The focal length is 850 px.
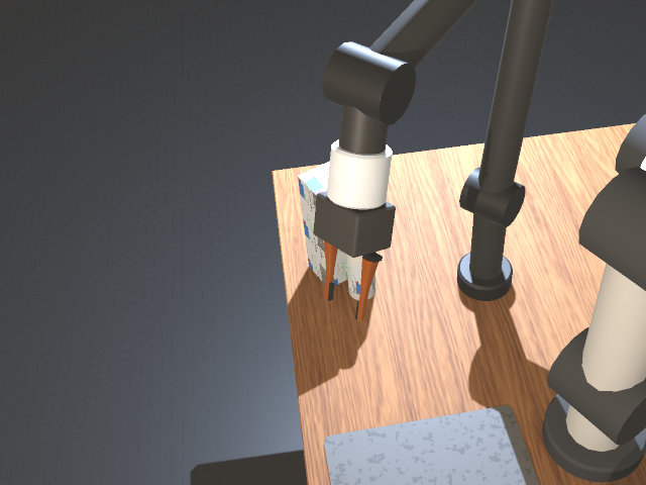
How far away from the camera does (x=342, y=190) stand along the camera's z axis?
3.017 ft

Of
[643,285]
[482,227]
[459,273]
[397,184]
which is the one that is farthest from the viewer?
[397,184]

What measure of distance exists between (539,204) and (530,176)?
0.08 m

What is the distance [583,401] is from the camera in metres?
1.07

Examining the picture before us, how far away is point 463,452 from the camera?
47.06 inches

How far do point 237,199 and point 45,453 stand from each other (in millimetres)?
921

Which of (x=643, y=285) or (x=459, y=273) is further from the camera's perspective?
(x=459, y=273)

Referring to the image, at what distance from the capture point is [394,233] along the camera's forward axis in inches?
59.13

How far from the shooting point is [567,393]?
1094 millimetres

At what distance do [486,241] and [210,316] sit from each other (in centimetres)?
110.0

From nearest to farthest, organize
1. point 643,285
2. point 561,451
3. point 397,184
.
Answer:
point 643,285 < point 561,451 < point 397,184

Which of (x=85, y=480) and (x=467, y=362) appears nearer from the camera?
(x=467, y=362)

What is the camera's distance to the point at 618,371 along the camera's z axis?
101.6 cm

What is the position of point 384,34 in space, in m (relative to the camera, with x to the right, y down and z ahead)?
(0.065, -0.220, 0.901)

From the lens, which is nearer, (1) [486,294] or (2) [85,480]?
(1) [486,294]

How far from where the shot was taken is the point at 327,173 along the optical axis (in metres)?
1.31

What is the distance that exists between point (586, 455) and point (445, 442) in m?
0.19

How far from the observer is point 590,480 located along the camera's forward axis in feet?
3.77

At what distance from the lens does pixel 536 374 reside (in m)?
1.28

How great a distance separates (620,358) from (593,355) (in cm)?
3.9

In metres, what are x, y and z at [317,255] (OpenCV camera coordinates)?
(-0.009, 0.021, 1.396)

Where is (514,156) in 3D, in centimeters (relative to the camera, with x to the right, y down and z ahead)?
(27.0, -12.2, 120.1)

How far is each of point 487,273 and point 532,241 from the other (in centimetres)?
15.5
